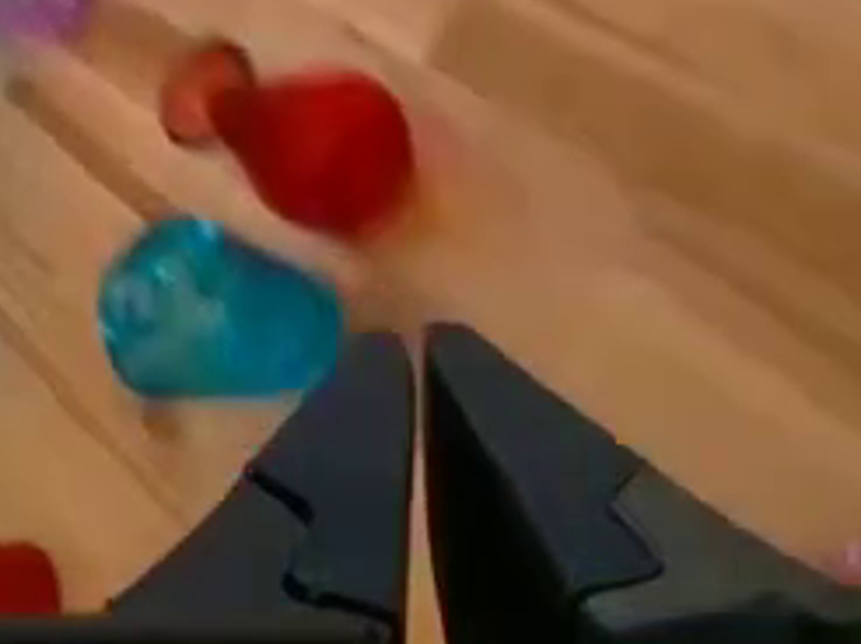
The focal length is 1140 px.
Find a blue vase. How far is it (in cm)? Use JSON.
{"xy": [222, 323], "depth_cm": 41.1}
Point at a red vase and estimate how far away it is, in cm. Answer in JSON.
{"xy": [316, 131], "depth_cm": 44.1}
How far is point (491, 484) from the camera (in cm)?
7.6
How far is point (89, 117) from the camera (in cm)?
60.1
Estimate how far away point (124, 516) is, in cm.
52.0
